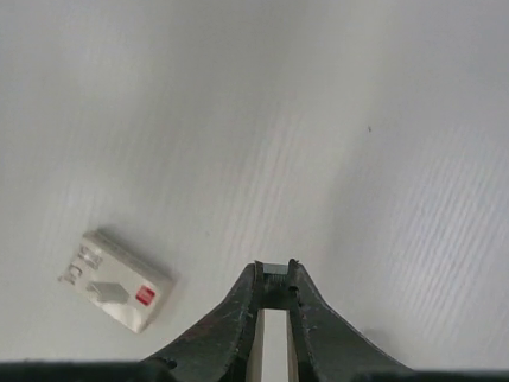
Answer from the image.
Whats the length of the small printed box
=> 5.1 cm
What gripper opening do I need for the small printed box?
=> 3.2 cm
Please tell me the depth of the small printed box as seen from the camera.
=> 24.2 cm
